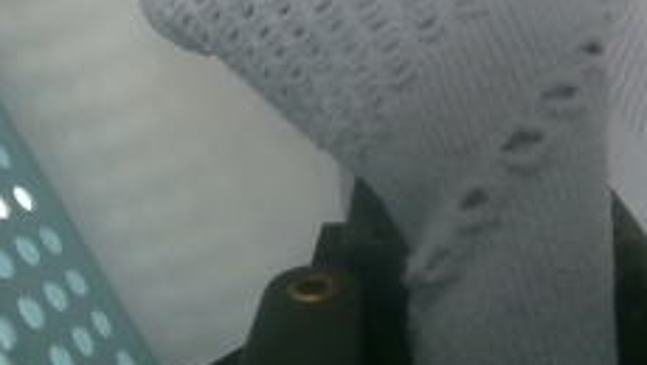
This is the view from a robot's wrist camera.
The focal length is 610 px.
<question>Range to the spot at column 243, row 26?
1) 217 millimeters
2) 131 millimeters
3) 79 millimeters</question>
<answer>3) 79 millimeters</answer>
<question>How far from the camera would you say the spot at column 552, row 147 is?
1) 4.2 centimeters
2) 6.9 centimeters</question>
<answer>2) 6.9 centimeters</answer>
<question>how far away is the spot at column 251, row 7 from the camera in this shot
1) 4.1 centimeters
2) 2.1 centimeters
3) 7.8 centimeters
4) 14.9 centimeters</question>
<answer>3) 7.8 centimeters</answer>
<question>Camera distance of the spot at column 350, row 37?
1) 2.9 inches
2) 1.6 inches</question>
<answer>1) 2.9 inches</answer>
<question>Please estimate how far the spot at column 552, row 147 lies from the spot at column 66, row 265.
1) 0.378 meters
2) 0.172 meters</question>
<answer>2) 0.172 meters</answer>
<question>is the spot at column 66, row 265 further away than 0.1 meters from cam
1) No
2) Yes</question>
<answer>2) Yes</answer>
